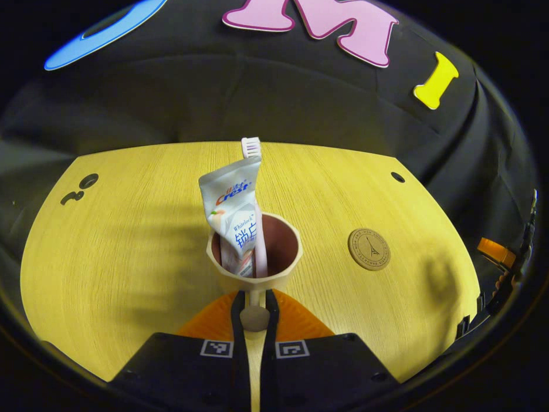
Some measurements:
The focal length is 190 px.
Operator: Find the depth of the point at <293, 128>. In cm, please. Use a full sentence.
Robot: The depth of the point at <293, 128> is 43.2 cm.
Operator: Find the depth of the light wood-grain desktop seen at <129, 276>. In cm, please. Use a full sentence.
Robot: The depth of the light wood-grain desktop seen at <129, 276> is 18.0 cm.
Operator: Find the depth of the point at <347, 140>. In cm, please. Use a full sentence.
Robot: The depth of the point at <347, 140> is 50.1 cm.
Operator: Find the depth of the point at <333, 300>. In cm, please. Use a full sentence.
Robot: The depth of the point at <333, 300> is 22.4 cm.
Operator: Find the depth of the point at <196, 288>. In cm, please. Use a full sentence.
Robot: The depth of the point at <196, 288> is 20.1 cm.
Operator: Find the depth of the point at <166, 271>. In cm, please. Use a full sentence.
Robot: The depth of the point at <166, 271> is 20.5 cm.
